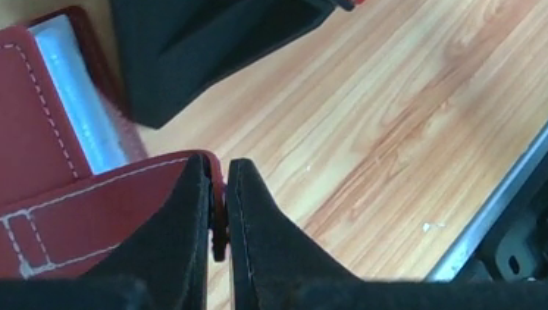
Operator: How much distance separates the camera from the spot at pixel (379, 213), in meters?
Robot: 0.295
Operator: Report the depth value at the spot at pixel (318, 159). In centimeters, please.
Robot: 27.4
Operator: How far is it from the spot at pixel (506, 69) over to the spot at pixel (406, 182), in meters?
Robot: 0.095
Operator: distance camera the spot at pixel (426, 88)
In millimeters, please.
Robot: 311
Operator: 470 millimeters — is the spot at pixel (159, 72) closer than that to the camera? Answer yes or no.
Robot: yes
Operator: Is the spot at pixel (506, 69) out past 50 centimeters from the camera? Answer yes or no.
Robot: no
